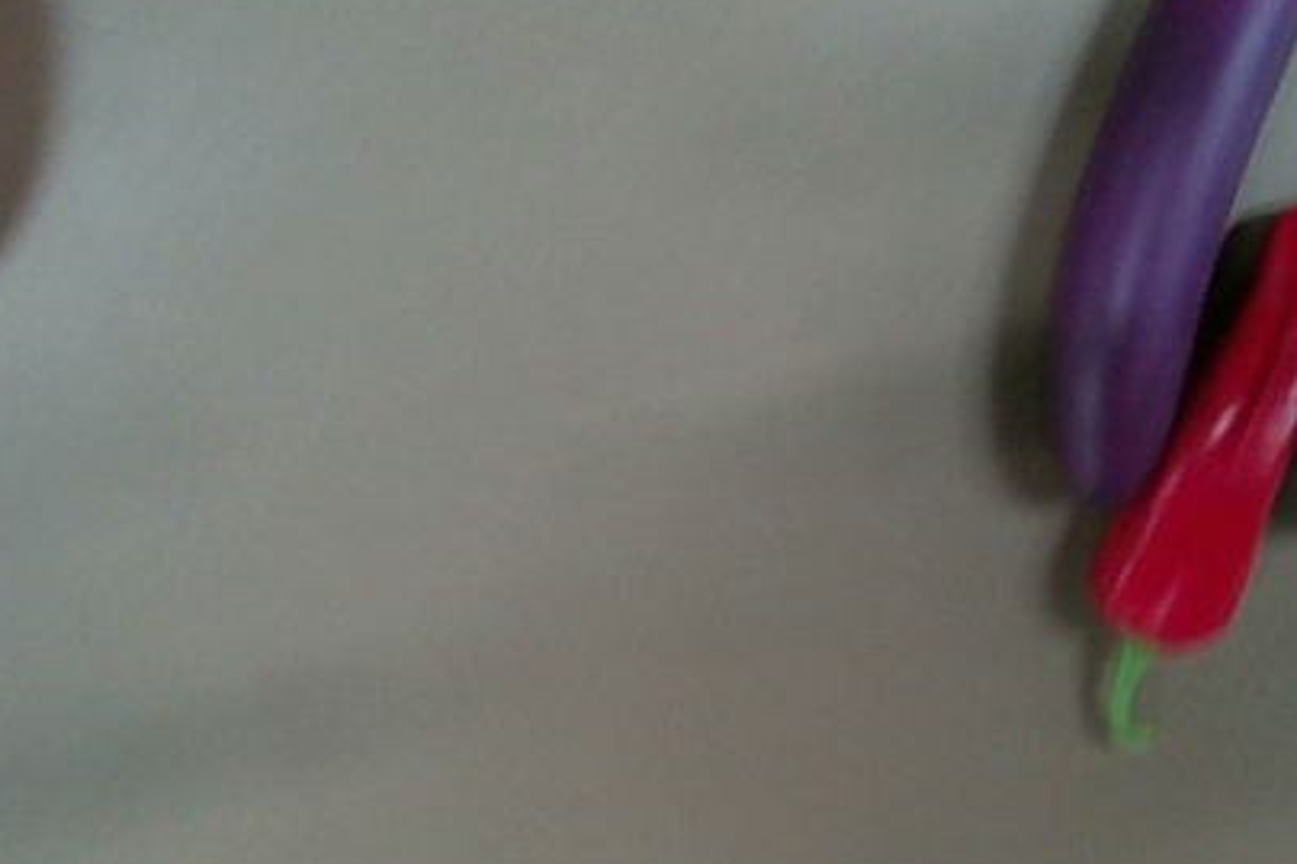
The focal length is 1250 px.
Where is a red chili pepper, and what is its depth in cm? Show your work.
Pixel: (1173, 563)
Edge pixels: (1169, 443), (1275, 496)
Size in pixels = sqrt((1275 - 1169)^2 + (496 - 443)^2) = 119 px
True size: about 3.5 cm
Depth = focal length * true size / size in pixels = 1250 * 3.5 / 119 = 36.8 cm
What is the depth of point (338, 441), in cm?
35.8
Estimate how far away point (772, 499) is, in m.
0.376
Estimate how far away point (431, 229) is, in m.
0.343
